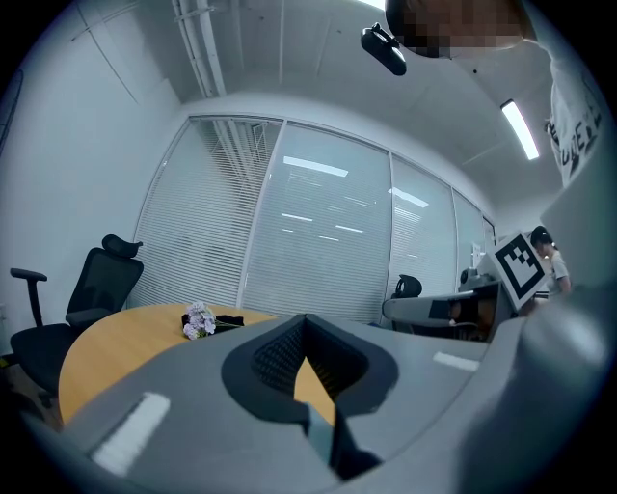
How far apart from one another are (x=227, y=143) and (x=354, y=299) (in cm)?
171.5

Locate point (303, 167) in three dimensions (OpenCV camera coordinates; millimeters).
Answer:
(1, -621, 1125)

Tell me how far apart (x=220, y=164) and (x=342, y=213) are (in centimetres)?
109.7

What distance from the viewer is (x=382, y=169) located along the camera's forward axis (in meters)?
1.249

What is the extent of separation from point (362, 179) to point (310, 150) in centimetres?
53.7

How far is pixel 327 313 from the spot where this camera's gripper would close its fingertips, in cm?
99.4

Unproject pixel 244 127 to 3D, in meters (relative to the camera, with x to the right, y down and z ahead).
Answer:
(-0.565, -1.105, 1.129)

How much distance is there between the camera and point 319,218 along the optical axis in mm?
1075

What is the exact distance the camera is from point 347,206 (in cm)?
112.2

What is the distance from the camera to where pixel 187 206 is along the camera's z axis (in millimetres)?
949

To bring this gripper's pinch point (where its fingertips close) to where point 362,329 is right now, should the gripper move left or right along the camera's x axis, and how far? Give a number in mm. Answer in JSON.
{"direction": "right", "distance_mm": 25}

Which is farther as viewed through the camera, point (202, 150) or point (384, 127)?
point (384, 127)

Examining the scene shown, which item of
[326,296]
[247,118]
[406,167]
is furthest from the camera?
[406,167]

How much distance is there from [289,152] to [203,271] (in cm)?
116.3

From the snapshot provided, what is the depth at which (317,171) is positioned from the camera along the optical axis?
113.7 centimetres

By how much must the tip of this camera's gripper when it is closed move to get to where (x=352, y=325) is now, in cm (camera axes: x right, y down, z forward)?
(2.1, -0.4, -3.4)

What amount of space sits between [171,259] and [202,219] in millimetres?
399

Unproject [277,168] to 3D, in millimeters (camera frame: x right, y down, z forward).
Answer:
(-209, -598, 1092)

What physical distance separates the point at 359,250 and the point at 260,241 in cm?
73.9

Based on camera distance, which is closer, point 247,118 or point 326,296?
point 326,296

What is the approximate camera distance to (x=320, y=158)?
1162 millimetres

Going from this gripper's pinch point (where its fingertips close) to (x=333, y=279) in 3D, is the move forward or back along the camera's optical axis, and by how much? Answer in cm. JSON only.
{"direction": "forward", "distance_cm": 91.0}

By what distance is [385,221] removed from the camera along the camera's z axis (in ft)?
3.792

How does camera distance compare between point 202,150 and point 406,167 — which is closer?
point 202,150

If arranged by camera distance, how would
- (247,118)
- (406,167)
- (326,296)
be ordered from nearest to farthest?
(326,296) < (247,118) < (406,167)

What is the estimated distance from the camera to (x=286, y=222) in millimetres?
1037

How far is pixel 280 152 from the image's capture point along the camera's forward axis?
3.672 ft
